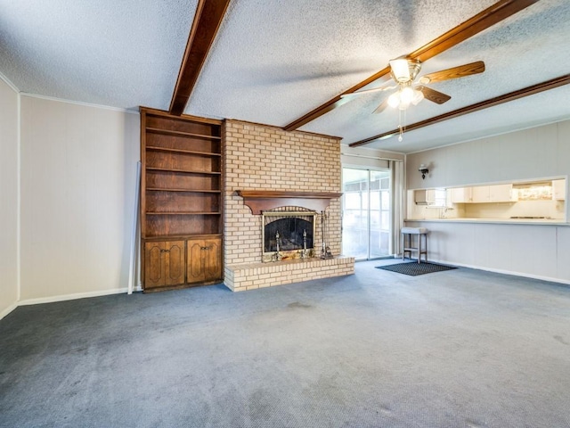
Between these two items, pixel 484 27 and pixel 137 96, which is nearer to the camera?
pixel 484 27

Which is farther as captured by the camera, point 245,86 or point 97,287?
point 97,287

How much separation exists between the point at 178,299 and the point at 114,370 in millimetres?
1638

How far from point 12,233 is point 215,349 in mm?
2879

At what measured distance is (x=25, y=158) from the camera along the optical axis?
348 centimetres

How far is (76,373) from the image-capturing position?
6.64 feet

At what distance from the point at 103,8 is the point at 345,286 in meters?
4.04

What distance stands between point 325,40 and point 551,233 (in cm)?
493

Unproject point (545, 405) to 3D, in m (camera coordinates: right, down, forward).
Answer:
(1.55, 1.14, 1.68)

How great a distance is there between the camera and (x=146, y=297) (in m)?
3.77

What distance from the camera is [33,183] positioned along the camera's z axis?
353cm

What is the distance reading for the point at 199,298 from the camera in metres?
3.71

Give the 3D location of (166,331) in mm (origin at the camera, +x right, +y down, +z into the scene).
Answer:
(-1145, 1128, 2715)

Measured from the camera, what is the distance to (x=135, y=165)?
409cm

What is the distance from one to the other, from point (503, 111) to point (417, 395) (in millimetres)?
4196

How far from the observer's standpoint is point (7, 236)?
10.4 ft

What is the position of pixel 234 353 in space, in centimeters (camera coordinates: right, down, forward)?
(-41, 113, 229)

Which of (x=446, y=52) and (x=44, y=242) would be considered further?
(x=44, y=242)

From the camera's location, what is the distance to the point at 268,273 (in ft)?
14.0

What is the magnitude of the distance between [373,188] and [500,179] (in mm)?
2410

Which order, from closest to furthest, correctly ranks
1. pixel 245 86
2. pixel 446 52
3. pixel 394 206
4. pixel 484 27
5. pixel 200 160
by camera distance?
pixel 484 27 < pixel 446 52 < pixel 245 86 < pixel 200 160 < pixel 394 206

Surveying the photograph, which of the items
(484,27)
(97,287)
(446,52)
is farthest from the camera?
(97,287)

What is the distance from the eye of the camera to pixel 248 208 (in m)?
4.59
